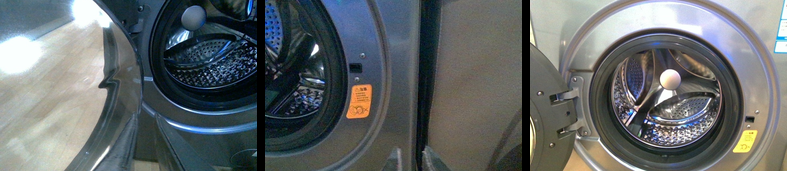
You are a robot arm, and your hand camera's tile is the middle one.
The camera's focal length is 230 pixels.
Width of the yellow sticker located at (359,102) please.
a. 1.2 cm b. 3.3 cm c. 2.0 cm
b.
Estimate the real-world distance between the yellow sticker located at (359,102) and the plain beige panel located at (490,75).
a. 10.0 cm b. 19.8 cm
b.
